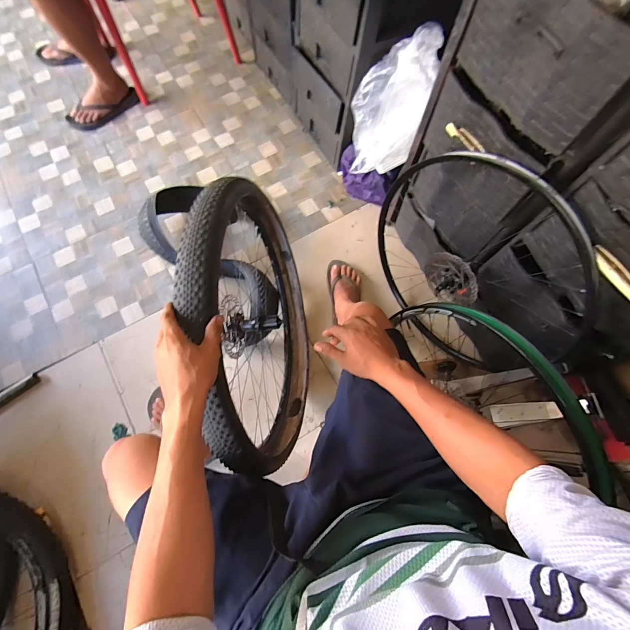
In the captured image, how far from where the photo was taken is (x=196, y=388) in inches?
16.65

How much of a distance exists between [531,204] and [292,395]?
777 millimetres

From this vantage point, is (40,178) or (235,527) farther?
(40,178)

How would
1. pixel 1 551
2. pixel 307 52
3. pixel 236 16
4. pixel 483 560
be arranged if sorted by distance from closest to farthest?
pixel 483 560 < pixel 1 551 < pixel 307 52 < pixel 236 16

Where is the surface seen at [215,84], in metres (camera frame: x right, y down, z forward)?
(-0.441, -1.019, 1.481)

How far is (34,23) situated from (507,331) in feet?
8.040

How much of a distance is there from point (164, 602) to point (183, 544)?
0.046 meters

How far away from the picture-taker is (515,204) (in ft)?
2.306

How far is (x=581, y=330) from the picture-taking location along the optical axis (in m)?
0.692

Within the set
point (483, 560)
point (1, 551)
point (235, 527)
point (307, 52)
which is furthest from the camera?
point (307, 52)

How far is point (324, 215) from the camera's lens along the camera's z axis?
4.182 feet

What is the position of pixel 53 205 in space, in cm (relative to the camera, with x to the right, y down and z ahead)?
(-99.3, -41.6, 127.3)

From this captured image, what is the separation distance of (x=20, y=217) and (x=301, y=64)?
1180 millimetres

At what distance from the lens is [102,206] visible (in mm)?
1272

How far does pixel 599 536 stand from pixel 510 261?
63.5cm

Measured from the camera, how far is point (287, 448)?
0.781 m

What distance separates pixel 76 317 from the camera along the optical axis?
111.8cm

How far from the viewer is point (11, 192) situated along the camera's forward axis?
1.290 meters

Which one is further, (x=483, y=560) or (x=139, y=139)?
(x=139, y=139)

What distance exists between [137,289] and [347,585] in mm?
1113

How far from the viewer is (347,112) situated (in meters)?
1.096

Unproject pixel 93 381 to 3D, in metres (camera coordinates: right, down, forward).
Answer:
(-0.695, 0.207, 1.048)

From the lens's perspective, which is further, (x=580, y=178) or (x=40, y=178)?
(x=40, y=178)
